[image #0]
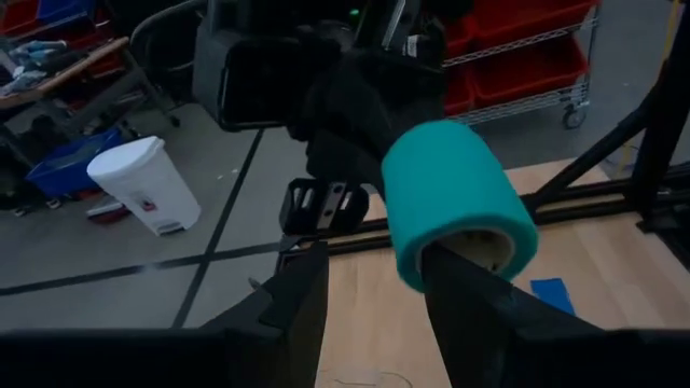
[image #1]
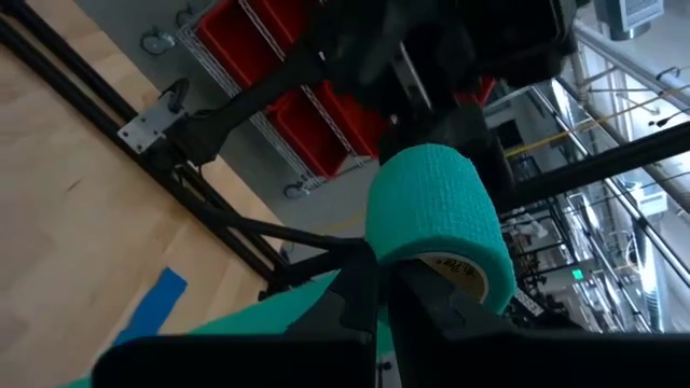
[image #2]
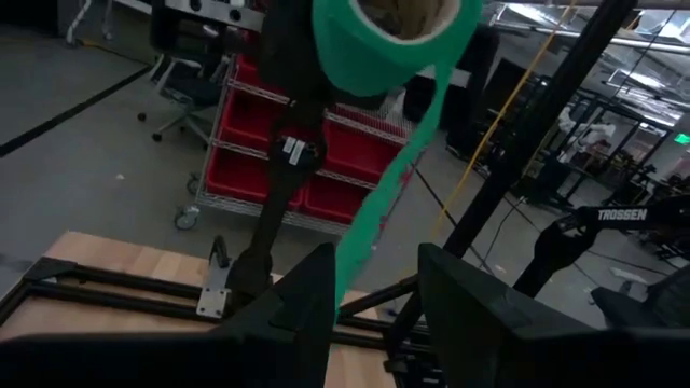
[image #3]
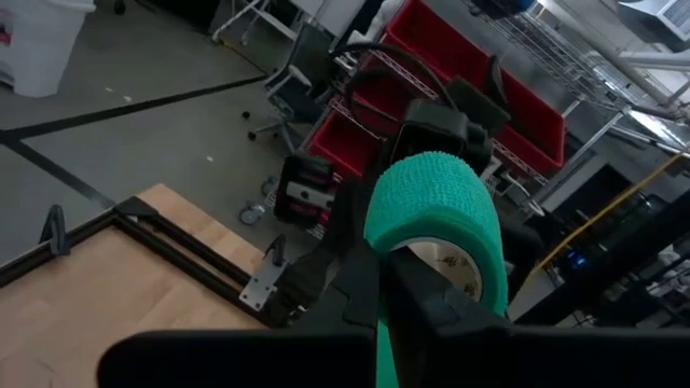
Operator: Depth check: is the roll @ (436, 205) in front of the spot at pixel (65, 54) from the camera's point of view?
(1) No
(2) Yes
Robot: (2) Yes
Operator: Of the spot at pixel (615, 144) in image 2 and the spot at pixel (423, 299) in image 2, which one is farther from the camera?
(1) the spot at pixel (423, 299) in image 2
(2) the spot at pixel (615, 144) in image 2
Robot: (2) the spot at pixel (615, 144) in image 2
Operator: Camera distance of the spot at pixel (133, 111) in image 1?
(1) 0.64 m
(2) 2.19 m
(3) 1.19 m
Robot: (1) 0.64 m
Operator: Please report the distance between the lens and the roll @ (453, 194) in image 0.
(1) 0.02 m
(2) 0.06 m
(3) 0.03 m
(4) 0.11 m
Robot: (4) 0.11 m
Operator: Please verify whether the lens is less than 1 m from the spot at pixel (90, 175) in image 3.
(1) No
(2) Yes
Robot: (1) No
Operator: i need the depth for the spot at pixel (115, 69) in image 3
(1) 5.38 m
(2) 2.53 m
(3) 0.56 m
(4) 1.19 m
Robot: (2) 2.53 m
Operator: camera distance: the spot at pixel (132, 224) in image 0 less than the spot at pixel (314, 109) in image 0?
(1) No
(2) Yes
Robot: (1) No
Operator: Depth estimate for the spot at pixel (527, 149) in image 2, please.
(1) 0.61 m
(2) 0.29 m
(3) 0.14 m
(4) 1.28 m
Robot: (1) 0.61 m
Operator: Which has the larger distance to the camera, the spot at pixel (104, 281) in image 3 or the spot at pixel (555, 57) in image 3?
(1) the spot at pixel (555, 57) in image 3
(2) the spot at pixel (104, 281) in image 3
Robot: (1) the spot at pixel (555, 57) in image 3
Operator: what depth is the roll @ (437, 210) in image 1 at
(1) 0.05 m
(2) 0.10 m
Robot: (2) 0.10 m
